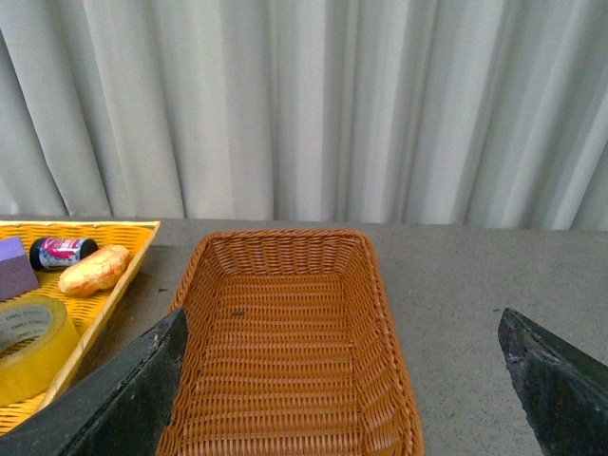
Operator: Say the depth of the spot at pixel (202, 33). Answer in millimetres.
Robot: 560
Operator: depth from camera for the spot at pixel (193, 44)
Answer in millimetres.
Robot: 574
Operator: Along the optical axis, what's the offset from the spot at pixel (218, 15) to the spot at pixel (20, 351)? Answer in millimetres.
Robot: -170
